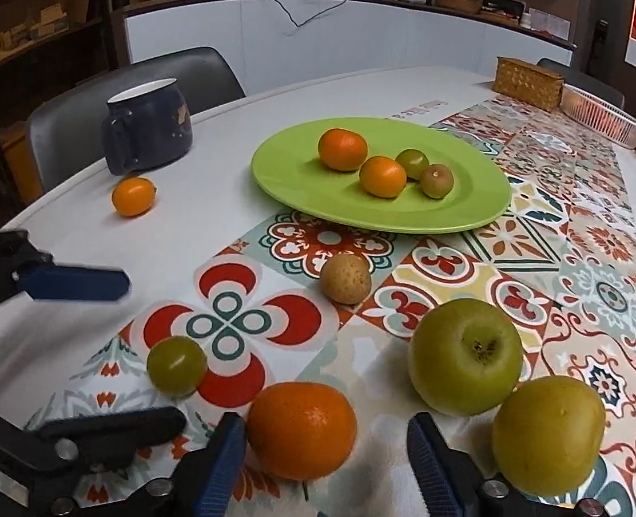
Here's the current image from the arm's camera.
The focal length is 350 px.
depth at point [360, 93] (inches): 22
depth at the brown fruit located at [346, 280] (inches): 7
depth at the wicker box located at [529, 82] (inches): 26
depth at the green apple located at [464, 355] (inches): 5
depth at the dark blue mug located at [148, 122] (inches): 12
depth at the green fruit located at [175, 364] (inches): 5
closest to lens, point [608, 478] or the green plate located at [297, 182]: point [608, 478]
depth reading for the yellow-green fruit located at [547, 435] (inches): 4
